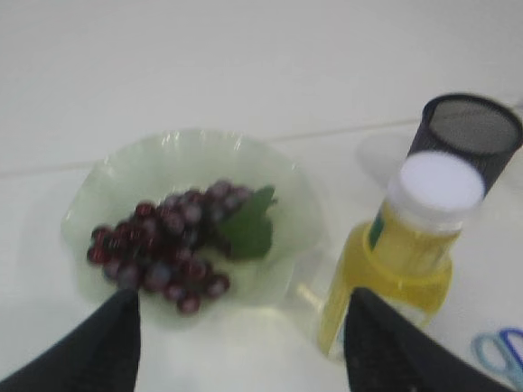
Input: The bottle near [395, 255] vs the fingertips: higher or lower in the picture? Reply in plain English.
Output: In the picture, the bottle near [395, 255] appears higher than the fingertips.
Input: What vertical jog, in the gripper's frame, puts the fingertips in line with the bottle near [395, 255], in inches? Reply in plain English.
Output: The up/down offset of the bottle near [395, 255] from the tool axis, in the end effector's frame, is 1.6 inches down.
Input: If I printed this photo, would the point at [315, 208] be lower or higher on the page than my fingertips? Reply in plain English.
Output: The point at [315, 208] is higher in the photo.
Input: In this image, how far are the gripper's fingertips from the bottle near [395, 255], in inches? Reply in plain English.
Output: The distance separating the bottle near [395, 255] from the fingertips is 5.9 inches.
